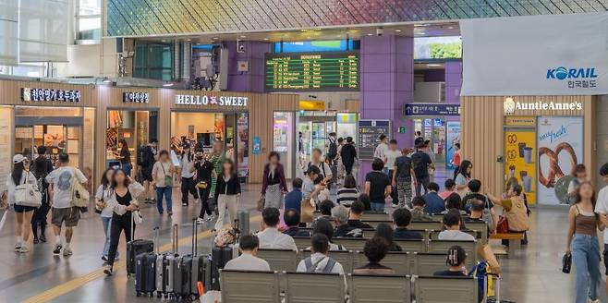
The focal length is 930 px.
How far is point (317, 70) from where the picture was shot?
2886cm

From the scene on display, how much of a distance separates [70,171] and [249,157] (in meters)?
15.7

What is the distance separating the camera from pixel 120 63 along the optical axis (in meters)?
29.4

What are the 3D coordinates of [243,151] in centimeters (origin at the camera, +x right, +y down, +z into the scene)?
(-195, 1, 3005)

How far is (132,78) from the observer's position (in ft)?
89.4

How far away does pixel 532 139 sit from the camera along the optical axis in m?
22.2

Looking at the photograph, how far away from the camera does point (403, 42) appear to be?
89.7ft

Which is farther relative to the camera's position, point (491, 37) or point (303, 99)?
point (303, 99)

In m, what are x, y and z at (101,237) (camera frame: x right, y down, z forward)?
(-3.63, 1.55, 16.67)

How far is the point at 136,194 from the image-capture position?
13.2 metres

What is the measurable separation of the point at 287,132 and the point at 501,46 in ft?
61.7

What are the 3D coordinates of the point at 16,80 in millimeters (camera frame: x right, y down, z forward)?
(-6621, -1626, 21406)

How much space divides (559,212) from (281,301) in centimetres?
1463

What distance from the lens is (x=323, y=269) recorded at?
8328mm

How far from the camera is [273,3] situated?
26453 millimetres

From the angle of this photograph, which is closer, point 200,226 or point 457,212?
point 457,212

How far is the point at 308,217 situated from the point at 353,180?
104 cm

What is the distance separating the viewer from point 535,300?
11.1m

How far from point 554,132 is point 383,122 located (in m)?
6.34

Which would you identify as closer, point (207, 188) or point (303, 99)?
point (207, 188)

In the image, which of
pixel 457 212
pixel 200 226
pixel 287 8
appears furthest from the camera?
pixel 287 8

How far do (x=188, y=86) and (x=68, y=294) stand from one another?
20481 millimetres

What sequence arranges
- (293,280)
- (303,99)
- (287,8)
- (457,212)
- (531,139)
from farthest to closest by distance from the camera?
(303,99) → (287,8) → (531,139) → (457,212) → (293,280)
